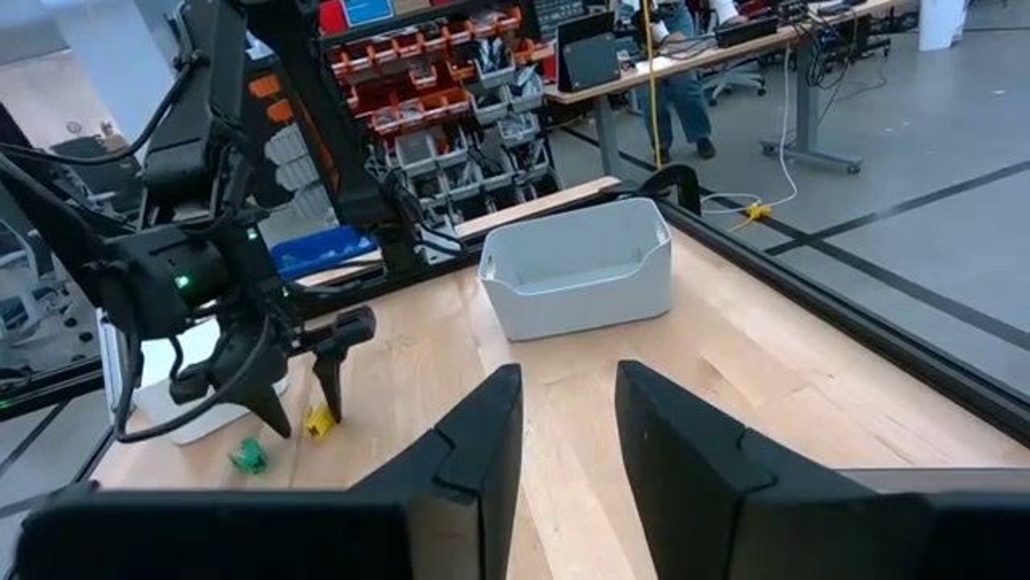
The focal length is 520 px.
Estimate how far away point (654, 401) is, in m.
0.084
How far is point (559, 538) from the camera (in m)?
0.342
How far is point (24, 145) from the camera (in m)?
0.572
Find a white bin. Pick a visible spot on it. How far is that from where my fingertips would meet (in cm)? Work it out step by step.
Where the fingertips would meet: at (568, 382), depth ≈ 10.9 cm
White bin: at (576, 265), depth ≈ 63.9 cm
Ahead = object depth − fingertip depth = 63.9 − 10.9 = 53.0 cm
Right of the fingertips ≈ 6.2 cm
Down from the fingertips ≈ -5.3 cm
Distance = √(ahead² + right² + down²) = √(53.0² + 6.2² + (-5.3)²) = 53.6 cm
